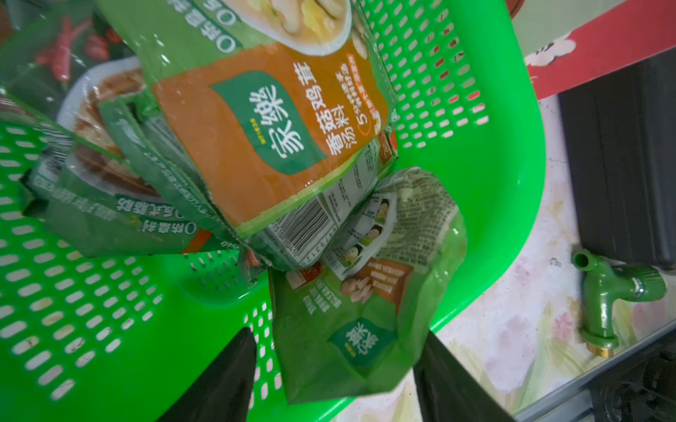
**With x increasing rightward, is the step dx from the green basket at (x=494, y=182) to the image centre positive?**
no

**In pixel coordinates with the origin at the top-left and y increasing downward, which has the larger y value: the crumpled green packet at (x=366, y=292) or the condiment packets at (x=270, y=146)?**
the crumpled green packet

